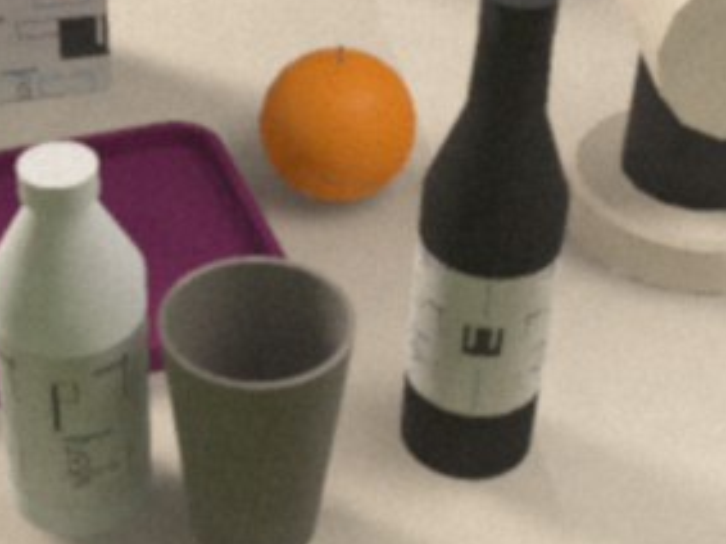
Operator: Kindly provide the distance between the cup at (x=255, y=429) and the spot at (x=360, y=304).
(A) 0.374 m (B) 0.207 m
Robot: (B) 0.207 m
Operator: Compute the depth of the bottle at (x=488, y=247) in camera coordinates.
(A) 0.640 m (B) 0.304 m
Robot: (A) 0.640 m
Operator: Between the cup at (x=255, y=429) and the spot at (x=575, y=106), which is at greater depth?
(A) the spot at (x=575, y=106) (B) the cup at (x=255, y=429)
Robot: (A) the spot at (x=575, y=106)
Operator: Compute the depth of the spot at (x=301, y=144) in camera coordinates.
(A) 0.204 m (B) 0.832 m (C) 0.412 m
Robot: (B) 0.832 m
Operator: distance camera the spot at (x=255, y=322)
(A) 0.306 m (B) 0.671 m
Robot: (B) 0.671 m
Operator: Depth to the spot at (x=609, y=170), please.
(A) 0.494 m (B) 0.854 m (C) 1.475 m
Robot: (B) 0.854 m
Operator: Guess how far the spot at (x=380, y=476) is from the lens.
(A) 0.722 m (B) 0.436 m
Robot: (A) 0.722 m
